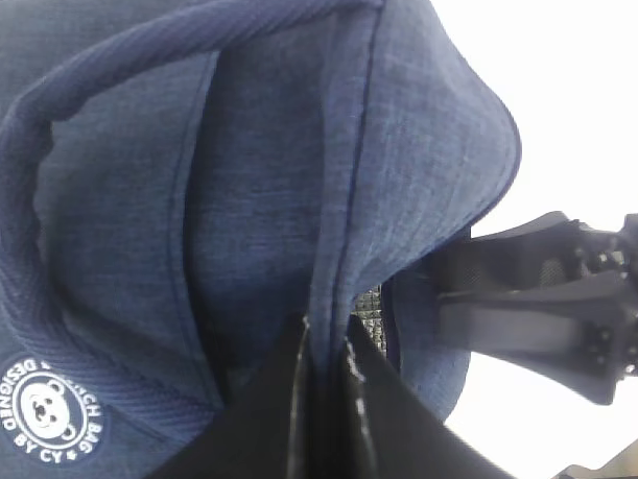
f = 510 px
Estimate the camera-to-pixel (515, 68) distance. 54.4cm
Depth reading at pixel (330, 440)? 10.0cm
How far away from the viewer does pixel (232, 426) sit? 7.5cm
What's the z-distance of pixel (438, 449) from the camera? 6.9cm
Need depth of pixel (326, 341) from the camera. 10.3cm
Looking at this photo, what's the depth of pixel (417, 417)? 7.7cm
